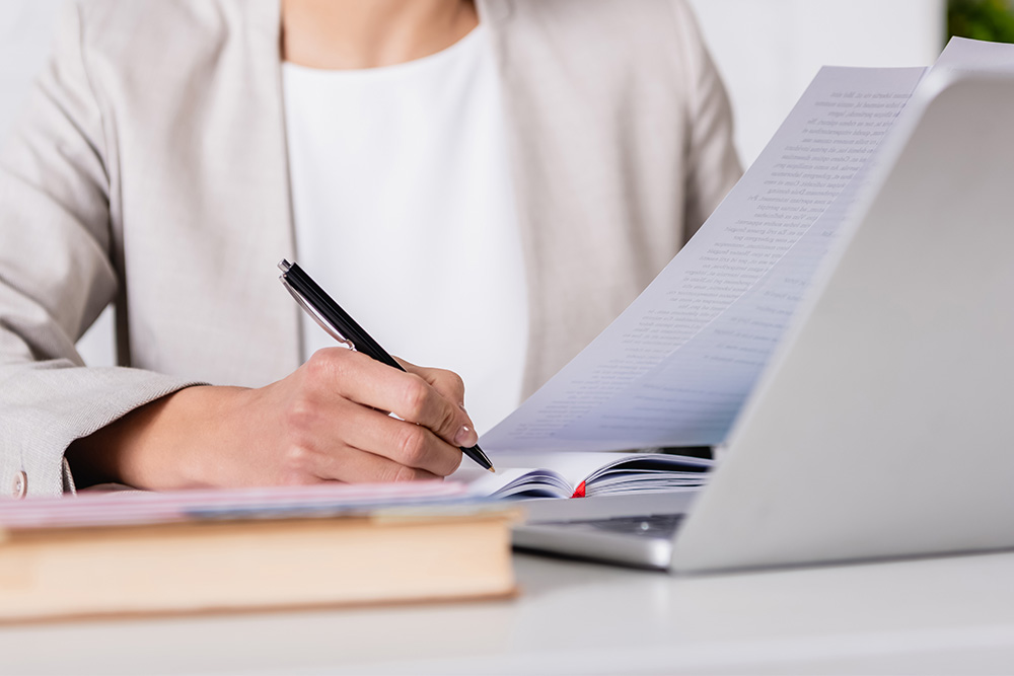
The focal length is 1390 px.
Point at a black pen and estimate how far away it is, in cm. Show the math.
Pixel: (345, 327)
Opposite edges: (278, 265), (493, 469)
Size in the image = √((493 - 278)² + (469 - 265)²) = 296 px
Real size ≈ 16.4 cm
Distance = focal length · real size / size in the image = 1390 · 16.4 / 296 = 77.0 cm
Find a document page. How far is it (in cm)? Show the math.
Pixel: (721, 287)
Opposite edges: (581, 448), (910, 68)
Size in the image = √((910 - 581)² + (448 - 68)²) = 503 px
Real size ≈ 22.5 cm
Distance = focal length · real size / size in the image = 1390 · 22.5 / 503 = 62.2 cm
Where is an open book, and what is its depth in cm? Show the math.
Pixel: (586, 473)
Opposite edges: (454, 477), (710, 467)
Size in the image = √((710 - 454)² + (477 - 467)²) = 256 px
Real size ≈ 13.2 cm
Distance = focal length · real size / size in the image = 1390 · 13.2 / 256 = 71.7 cm
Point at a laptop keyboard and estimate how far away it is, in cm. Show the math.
Pixel: (636, 525)
Opposite edges: (547, 524), (678, 525)
Size in the image = √((678 - 547)² + (525 - 524)²) = 131 px
Real size ≈ 5.4 cm
Distance = focal length · real size / size in the image = 1390 · 5.4 / 131 = 57.3 cm
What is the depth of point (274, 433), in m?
0.770
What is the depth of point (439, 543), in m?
0.481
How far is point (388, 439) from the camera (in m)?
0.733
